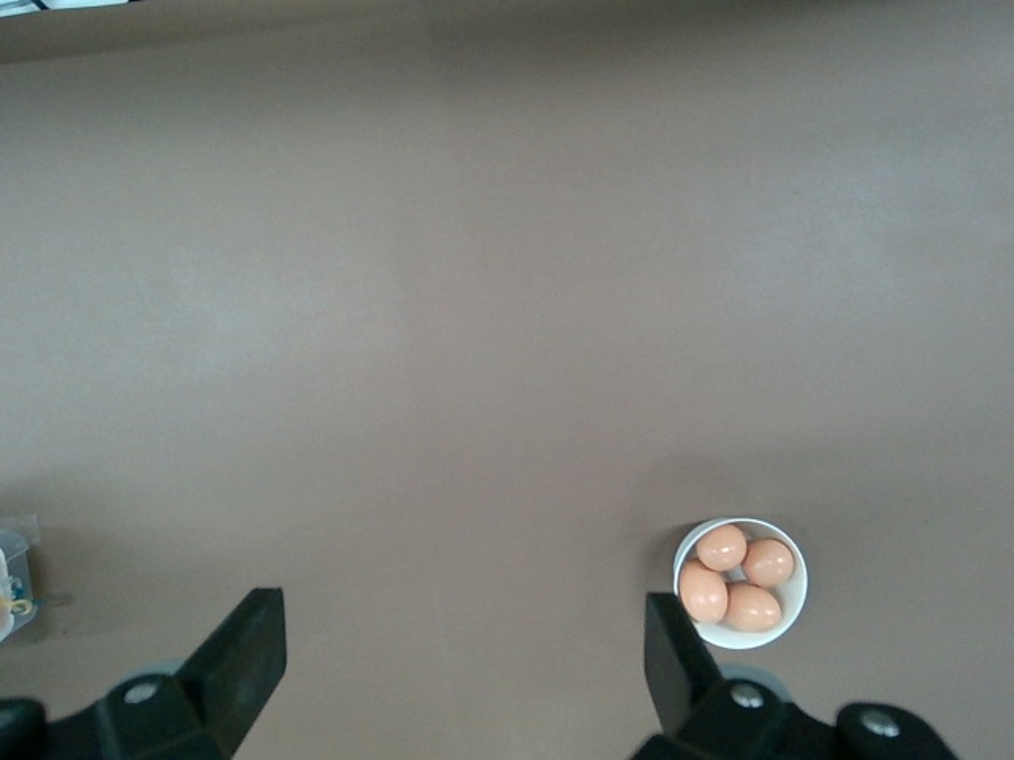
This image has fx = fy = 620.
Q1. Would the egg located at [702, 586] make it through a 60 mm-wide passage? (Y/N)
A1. Y

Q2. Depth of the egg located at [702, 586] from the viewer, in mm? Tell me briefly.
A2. Maybe 537 mm.

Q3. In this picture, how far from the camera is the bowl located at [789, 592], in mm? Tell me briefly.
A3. About 548 mm from the camera.

